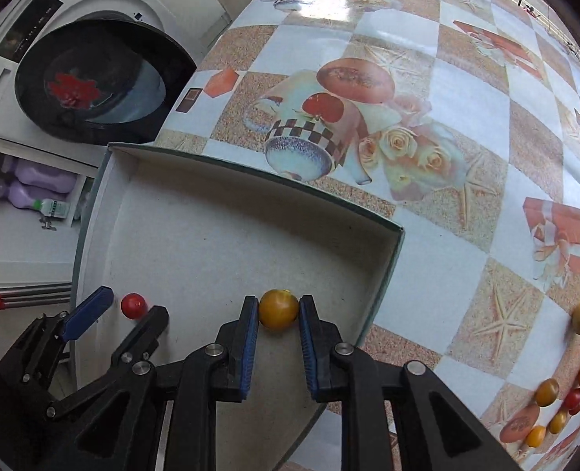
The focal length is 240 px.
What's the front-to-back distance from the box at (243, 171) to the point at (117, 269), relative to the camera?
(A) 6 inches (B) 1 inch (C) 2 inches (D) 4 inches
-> C
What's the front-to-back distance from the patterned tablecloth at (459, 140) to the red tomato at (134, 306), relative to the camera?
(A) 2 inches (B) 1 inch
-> B
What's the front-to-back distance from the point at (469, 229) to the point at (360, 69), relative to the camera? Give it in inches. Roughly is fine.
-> 1 inch
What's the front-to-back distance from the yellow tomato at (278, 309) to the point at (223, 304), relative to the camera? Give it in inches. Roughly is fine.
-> 1 inch
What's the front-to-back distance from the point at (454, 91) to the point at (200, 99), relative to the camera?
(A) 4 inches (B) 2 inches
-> B
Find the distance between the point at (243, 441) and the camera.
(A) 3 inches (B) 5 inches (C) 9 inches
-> B
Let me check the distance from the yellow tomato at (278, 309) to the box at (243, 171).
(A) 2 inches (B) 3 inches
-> B
